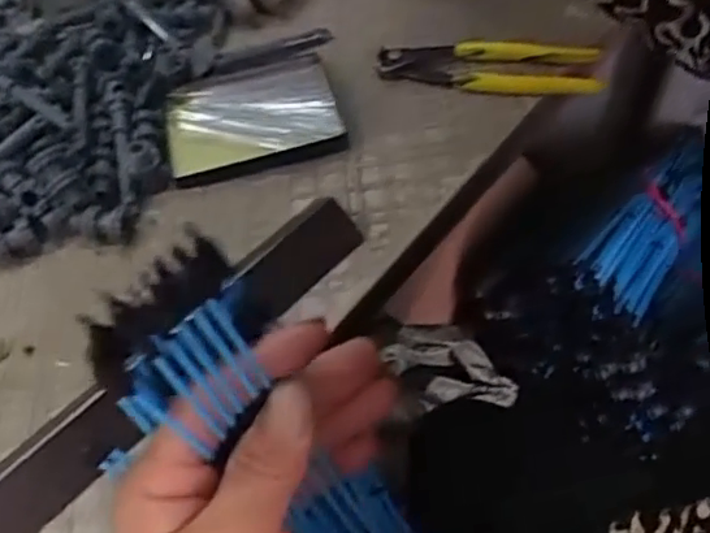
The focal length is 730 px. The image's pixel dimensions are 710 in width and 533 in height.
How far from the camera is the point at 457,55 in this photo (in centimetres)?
54.8

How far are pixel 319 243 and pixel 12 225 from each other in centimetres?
20.8

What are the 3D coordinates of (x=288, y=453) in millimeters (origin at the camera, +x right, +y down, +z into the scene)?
(-21, 58, 224)

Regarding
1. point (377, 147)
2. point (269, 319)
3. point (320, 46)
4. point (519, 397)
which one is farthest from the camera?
point (519, 397)

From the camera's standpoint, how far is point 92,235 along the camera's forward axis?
1.595ft

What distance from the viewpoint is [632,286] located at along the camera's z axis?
0.798 meters

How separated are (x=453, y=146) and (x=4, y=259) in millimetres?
317

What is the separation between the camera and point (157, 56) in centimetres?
54.1

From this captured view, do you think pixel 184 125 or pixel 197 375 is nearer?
pixel 197 375

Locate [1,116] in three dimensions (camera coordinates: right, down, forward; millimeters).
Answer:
(-247, -105, 507)

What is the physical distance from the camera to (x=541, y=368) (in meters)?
0.980

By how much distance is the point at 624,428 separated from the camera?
35.92 inches

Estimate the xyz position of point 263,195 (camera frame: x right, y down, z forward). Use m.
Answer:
(-0.064, -0.049, 0.504)

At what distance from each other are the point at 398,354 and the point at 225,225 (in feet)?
1.886

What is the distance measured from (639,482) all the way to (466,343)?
34.4 cm

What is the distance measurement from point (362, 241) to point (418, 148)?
0.089 meters

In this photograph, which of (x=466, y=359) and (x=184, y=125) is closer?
(x=184, y=125)

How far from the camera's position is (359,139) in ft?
1.710

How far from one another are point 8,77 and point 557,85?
1.299ft

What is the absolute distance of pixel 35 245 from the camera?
19.30 inches

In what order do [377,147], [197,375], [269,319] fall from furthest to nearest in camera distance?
1. [377,147]
2. [269,319]
3. [197,375]

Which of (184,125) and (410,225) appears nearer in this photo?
(410,225)

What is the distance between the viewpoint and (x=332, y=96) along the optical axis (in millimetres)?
540
